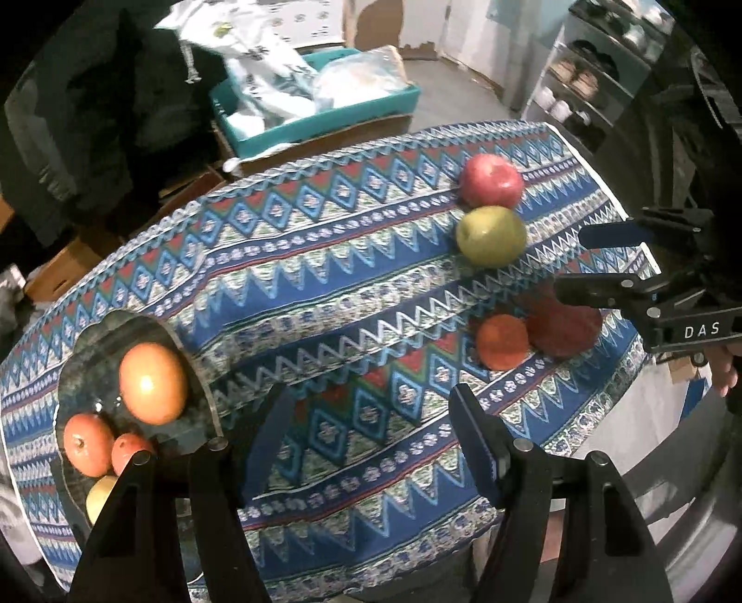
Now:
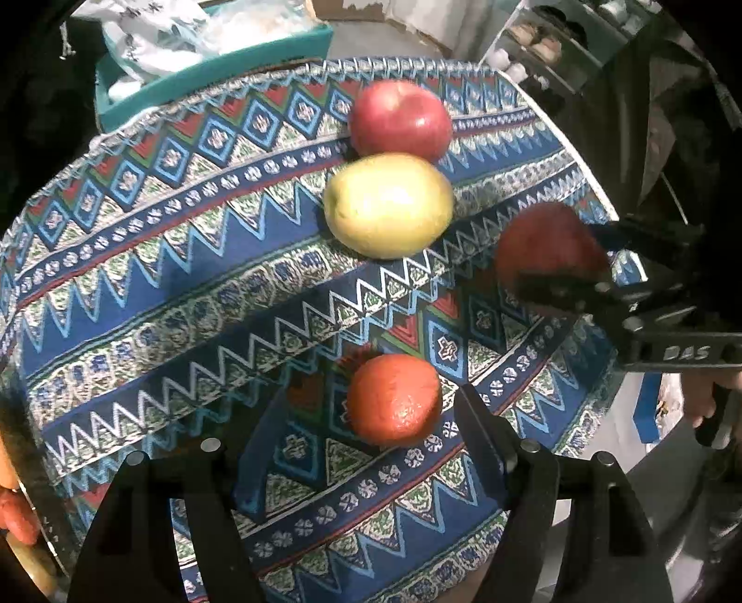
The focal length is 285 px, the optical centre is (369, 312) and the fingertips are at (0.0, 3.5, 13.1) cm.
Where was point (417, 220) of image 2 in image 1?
[506, 245]
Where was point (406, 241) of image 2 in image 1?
[501, 257]
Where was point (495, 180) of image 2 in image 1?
[550, 218]
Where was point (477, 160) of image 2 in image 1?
[537, 204]
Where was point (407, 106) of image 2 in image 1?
[498, 173]
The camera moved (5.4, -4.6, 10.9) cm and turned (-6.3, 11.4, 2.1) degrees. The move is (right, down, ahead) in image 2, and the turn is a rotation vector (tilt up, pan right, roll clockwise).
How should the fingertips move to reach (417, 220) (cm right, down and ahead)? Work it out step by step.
Same point in image 1: (506, 245)
Lens distortion: too large to triangulate
Estimated depth ≈ 13.7 cm
Right of the camera ≈ 2.4 cm
Down from the camera ≈ -4.6 cm
From the fingertips = (right, down, depth) − fingertips = (2.4, -4.6, 13.7) − (0.0, 3.5, 13.1) = (2.4, -8.1, 0.6) cm
Between the fingers? no
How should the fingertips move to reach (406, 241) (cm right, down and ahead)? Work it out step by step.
Same point in image 1: (501, 257)
Lens distortion: too large to triangulate
Estimated depth ≈ 14.3 cm
Right of the camera = (x − centre x) × depth ÷ focal length = (406 − 369) × 14.3 ÷ 285 = 1.9 cm
Down from the camera = (y − centre y) × depth ÷ focal length = (241 − 312) × 14.3 ÷ 285 = -3.6 cm
From the fingertips = (right, down, depth) − fingertips = (1.9, -3.6, 14.3) − (0.0, 3.5, 13.1) = (1.9, -7.1, 1.2) cm
Between the fingers? no
